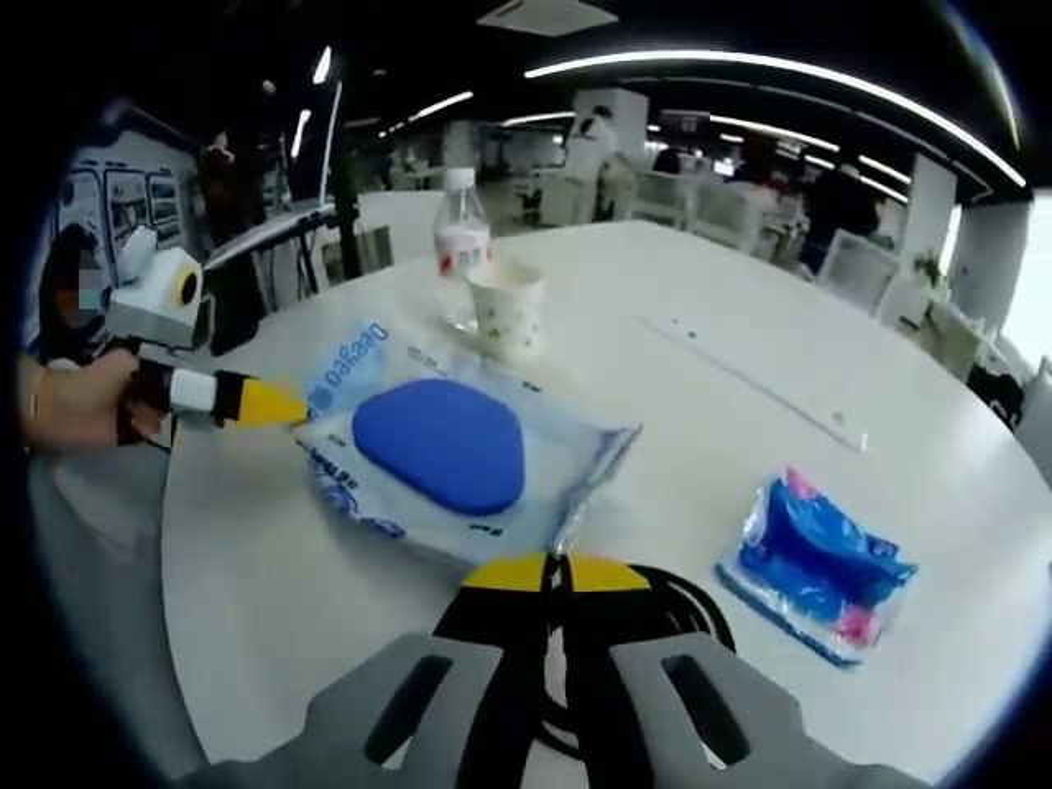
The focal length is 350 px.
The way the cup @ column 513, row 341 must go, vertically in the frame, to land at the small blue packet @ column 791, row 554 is down.
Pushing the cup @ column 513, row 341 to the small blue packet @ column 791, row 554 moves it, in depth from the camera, closer
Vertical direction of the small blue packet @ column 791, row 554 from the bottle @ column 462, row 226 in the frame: down
